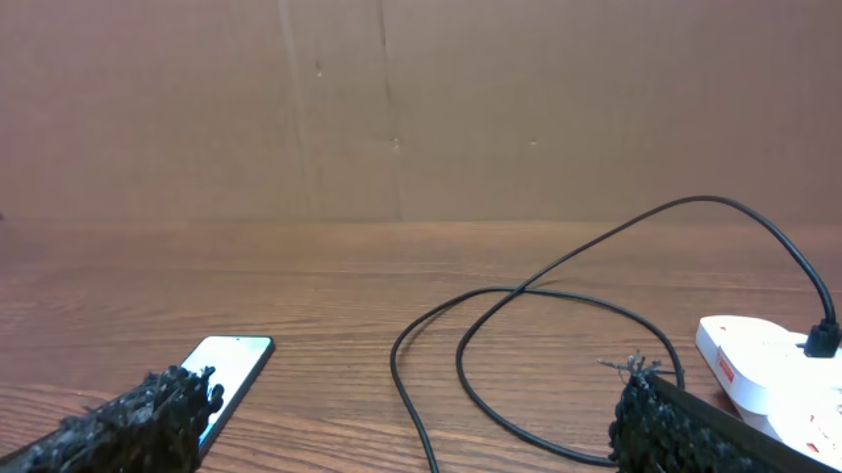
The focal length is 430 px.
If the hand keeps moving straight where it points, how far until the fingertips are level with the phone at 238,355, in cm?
Close to 23.5cm.
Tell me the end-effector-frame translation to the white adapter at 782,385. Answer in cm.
It's 21.9cm right, 11.8cm down and 12.4cm forward in the gripper's frame.
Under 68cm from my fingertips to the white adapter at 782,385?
Yes
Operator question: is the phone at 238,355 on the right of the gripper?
No
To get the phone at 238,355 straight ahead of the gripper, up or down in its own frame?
To aim directly at the phone at 238,355, the end effector must shift, in its own frame, down.
